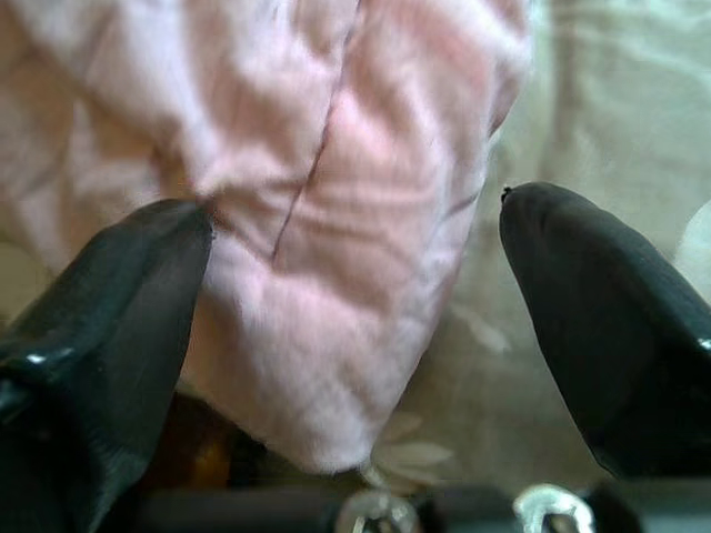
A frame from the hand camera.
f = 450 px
Along the camera's viewing axis, the spot at pixel (474, 83) is 105mm out.
Relative to the camera, the spot at pixel (344, 430) sits at a depth of 101mm.
The distance between the lens and the spot at pixel (327, 134) is 98mm.
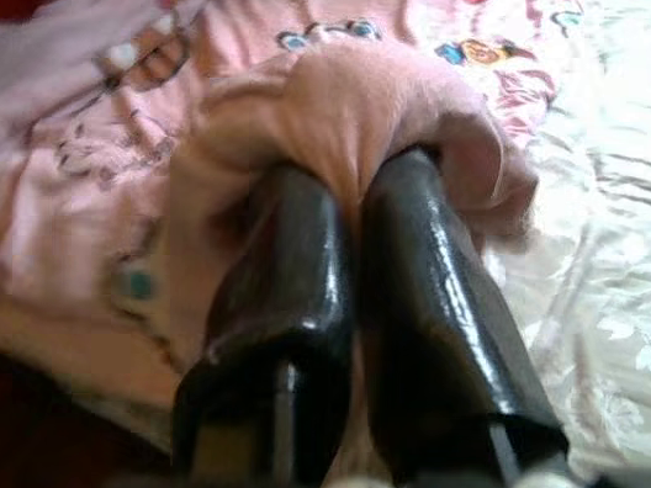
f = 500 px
Along the camera's viewing axis, the spot at pixel (576, 353) is 441mm out.
Relative to the camera, the spot at pixel (67, 173) sits at a depth of 473mm.
The distance between the lens and the spot at pixel (74, 16) is 610mm.
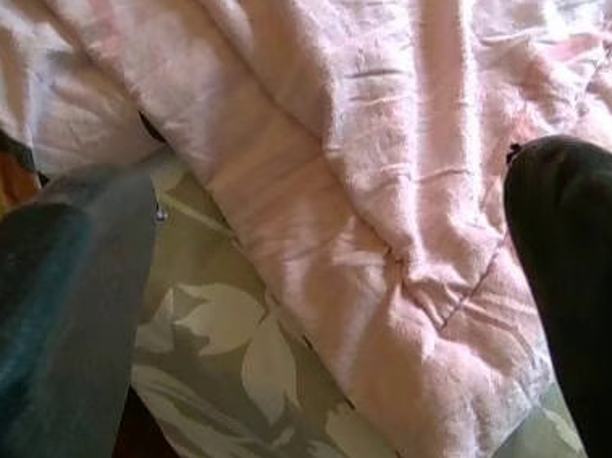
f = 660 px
Along the camera's viewing axis, the spot at pixel (394, 215) is 258mm out.
Relative to the camera, the spot at pixel (574, 242) sits at a depth of 78mm.
The distance between the lens and the spot at pixel (469, 108) is 281mm.
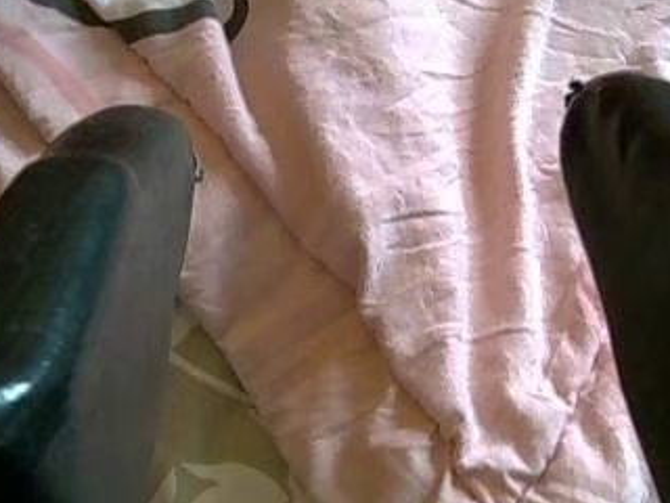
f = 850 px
Along the camera's viewing axis, the spot at pixel (666, 32) is 367mm out.
Relative to the camera, the spot at pixel (409, 36) sits at a depth of 338mm.
The distance between the lens and the spot at pixel (386, 426) is 286mm.
